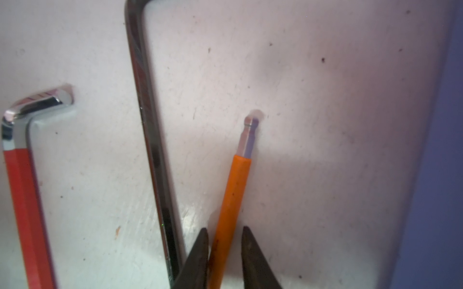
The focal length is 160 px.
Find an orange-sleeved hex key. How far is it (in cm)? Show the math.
Position in the image: (241, 159)
Opposite edges: (223, 200), (240, 204)
Apparent span = √((240 − 223)² + (204 − 200)²) = 17 px
Physical span ≈ 1.0 cm
Distance = focal length × physical span ÷ apparent span = 160 × 1.0 ÷ 17 = 9.4 cm
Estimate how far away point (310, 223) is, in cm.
9.2
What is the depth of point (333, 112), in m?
0.089
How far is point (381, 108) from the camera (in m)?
0.086
